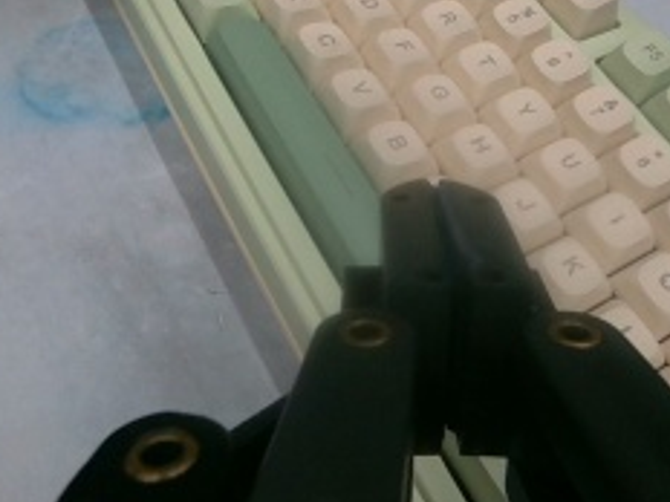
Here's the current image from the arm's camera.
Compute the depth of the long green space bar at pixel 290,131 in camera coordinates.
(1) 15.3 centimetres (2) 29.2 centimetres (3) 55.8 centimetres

(1) 15.3 centimetres

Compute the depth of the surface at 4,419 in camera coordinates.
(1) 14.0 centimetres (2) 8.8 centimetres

(1) 14.0 centimetres

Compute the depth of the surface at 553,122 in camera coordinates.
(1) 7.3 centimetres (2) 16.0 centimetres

(2) 16.0 centimetres

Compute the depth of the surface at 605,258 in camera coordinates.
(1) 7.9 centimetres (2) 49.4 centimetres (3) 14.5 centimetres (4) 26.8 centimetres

(3) 14.5 centimetres

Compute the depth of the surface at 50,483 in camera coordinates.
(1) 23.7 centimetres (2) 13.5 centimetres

(2) 13.5 centimetres

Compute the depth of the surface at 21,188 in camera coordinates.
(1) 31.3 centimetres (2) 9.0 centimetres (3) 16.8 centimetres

(3) 16.8 centimetres

